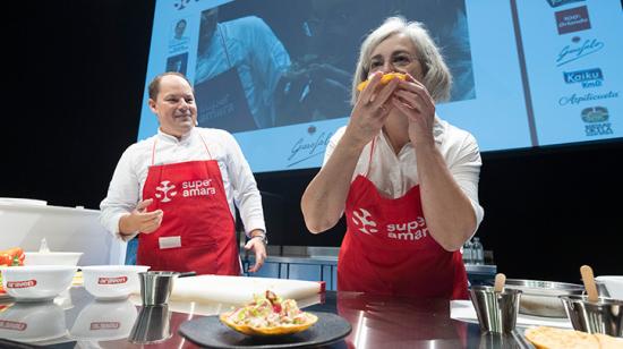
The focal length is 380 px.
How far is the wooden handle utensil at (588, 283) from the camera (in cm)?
65.7
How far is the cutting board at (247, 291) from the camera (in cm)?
90.5
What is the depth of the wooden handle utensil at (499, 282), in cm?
69.3
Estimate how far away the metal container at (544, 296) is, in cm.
80.3
